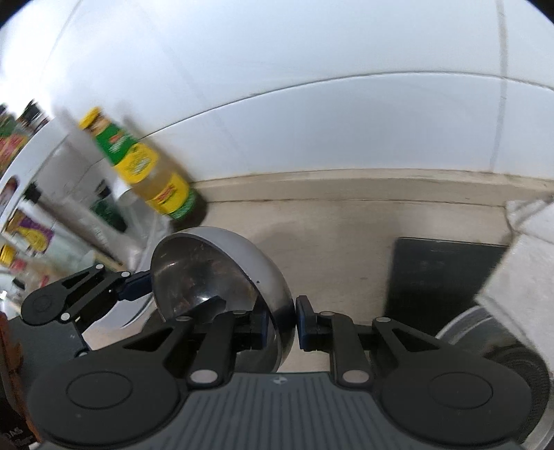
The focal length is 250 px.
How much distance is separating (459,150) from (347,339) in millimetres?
262

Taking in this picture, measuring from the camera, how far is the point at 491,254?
0.693 ft

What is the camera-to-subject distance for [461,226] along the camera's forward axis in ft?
0.818

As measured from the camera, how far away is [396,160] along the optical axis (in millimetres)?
271

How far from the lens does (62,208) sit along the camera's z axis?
0.300 metres

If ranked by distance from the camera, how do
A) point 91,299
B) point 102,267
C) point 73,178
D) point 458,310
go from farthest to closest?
point 73,178
point 458,310
point 102,267
point 91,299

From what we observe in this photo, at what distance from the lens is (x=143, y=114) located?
1.059 ft

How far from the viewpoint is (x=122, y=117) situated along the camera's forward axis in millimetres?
337

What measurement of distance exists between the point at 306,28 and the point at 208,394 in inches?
9.99

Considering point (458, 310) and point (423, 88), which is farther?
point (458, 310)

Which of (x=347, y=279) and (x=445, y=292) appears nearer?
(x=445, y=292)

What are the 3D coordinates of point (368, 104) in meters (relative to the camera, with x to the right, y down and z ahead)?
(0.091, -0.135, 0.222)

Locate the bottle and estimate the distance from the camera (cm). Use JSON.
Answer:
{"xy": [145, 170], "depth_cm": 33.2}

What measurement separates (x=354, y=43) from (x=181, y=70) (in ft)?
0.643

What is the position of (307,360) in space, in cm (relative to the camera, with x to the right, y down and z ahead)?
(3.1, 12.8, 25.0)

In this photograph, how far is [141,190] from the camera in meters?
0.352

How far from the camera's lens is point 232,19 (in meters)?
0.175

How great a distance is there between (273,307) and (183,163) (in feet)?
1.227
